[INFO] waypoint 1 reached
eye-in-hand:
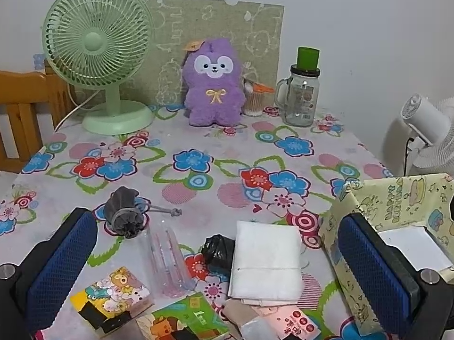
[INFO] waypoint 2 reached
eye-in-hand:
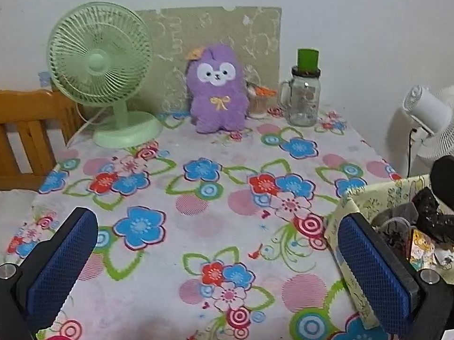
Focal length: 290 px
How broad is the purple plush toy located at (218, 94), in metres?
0.137 m, roughly.
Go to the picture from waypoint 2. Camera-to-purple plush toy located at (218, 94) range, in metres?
Looks like 0.671 m.
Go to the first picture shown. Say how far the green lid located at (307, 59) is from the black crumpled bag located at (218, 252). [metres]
Roughly 0.496 m in a straight line.
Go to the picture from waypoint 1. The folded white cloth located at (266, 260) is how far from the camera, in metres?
Around 0.267 m.
